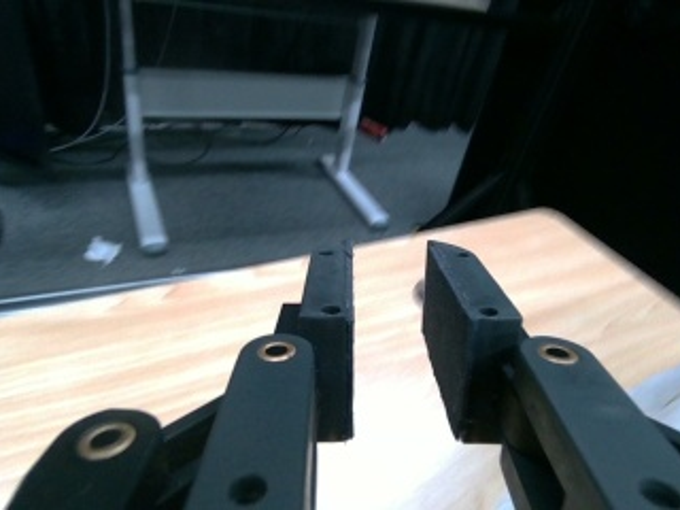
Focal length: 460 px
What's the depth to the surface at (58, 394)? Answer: 27.4 centimeters.
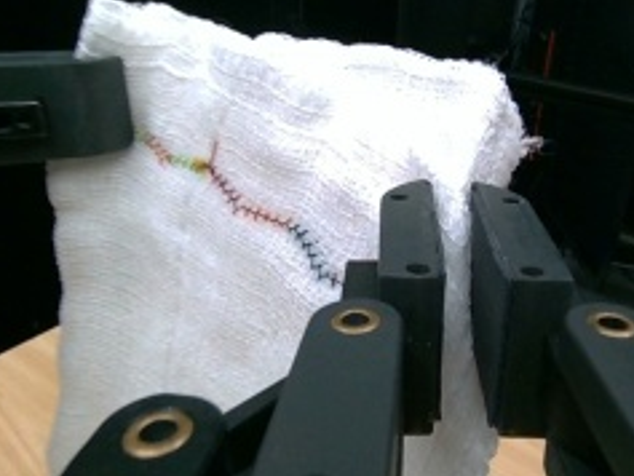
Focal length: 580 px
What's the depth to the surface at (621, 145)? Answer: 133.9 centimeters.
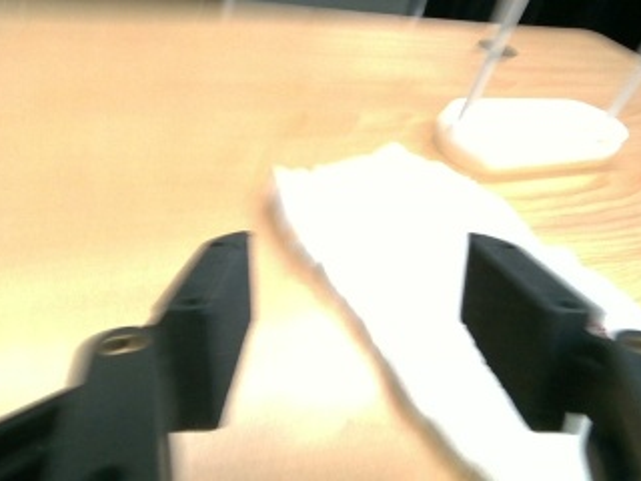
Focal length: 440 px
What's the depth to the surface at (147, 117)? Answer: 27.0 centimeters.
